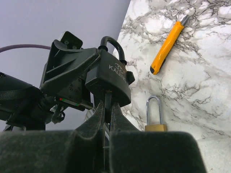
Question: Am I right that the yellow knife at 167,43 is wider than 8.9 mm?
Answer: Yep

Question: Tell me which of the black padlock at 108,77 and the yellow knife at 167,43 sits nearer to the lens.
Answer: The black padlock

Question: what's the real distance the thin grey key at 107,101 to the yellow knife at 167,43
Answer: 24.7 cm

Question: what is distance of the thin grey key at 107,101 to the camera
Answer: 14.0 cm

